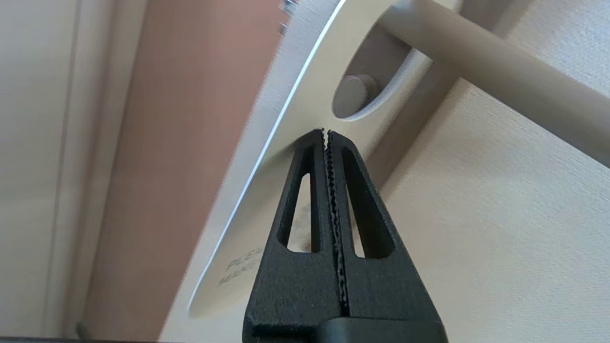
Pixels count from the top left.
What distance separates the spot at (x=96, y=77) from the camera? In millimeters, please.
Roughly 473 millimetres.
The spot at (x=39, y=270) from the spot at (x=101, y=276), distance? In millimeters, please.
Roughly 182 millimetres.
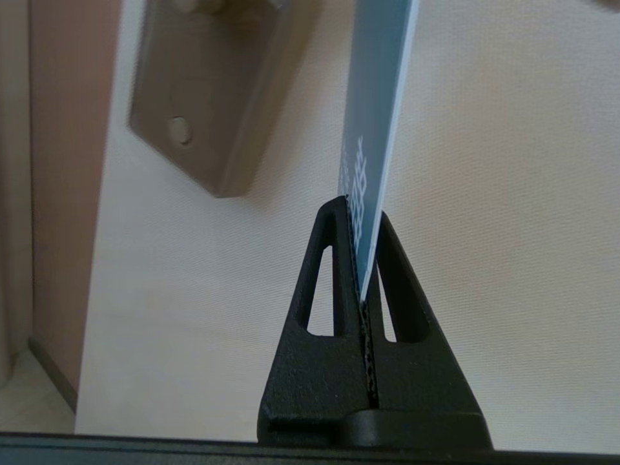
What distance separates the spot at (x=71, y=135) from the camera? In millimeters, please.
Roughly 532 millimetres.
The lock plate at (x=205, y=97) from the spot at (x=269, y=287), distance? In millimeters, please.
Roughly 108 millimetres.
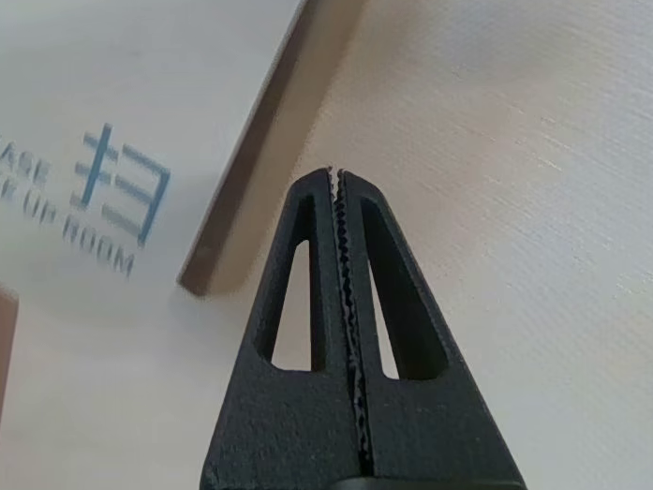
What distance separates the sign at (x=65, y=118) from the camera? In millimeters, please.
Roughly 137 millimetres.
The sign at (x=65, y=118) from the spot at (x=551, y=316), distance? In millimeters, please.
Roughly 125 millimetres.
